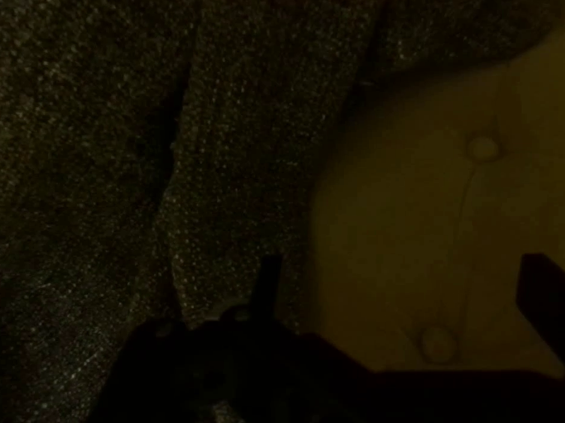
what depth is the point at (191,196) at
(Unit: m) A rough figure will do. about 0.23 metres
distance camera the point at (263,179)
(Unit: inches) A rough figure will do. about 10 inches
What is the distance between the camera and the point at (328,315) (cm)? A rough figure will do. about 25 centimetres
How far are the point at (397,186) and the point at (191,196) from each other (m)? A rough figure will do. about 0.12 metres
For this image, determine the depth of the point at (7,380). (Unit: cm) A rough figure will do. about 26 centimetres
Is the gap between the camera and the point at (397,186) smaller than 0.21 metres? no
